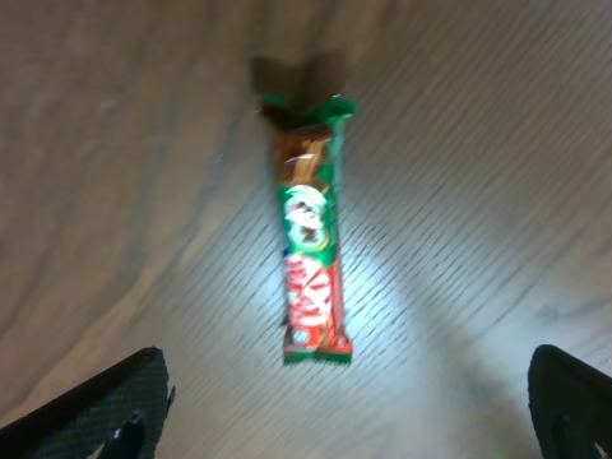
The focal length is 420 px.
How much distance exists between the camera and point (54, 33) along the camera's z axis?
0.512 feet

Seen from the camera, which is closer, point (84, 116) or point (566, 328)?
point (84, 116)

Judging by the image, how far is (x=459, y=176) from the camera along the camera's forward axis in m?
0.191

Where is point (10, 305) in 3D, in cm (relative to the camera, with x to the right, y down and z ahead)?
(-14.0, 3.6, 20.9)

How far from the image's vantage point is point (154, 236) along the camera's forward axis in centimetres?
19.7

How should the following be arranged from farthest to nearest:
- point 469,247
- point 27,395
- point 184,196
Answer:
point 27,395
point 469,247
point 184,196

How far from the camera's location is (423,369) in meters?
0.252

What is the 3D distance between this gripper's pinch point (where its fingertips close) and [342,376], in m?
0.165

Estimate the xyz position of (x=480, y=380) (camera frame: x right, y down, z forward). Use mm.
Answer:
(114, 99, 261)

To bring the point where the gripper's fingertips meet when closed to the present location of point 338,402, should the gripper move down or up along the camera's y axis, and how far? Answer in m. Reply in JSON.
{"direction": "down", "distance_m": 0.075}

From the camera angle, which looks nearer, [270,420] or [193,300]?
[193,300]

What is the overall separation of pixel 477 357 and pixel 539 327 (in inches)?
1.68

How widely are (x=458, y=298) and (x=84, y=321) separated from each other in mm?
197

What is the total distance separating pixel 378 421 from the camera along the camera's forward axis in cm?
27.2

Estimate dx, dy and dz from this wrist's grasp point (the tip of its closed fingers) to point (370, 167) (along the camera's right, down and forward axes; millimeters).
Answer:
(22, -63, 93)

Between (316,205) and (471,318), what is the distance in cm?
12.9

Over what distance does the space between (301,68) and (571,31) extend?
11.5cm

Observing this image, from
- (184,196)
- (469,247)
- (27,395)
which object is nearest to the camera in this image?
(184,196)

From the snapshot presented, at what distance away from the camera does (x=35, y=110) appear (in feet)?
0.551

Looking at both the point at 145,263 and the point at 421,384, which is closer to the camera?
the point at 145,263

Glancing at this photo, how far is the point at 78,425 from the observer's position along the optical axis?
68 mm

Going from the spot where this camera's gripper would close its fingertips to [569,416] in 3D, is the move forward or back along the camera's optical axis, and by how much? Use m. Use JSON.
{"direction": "back", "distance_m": 0.020}

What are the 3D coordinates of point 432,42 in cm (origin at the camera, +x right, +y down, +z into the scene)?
(5.2, -7.6, 16.3)

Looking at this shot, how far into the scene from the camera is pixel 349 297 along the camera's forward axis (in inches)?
8.71

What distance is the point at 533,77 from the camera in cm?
17.2

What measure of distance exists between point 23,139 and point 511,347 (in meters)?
0.276

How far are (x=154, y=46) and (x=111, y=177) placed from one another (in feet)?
0.191
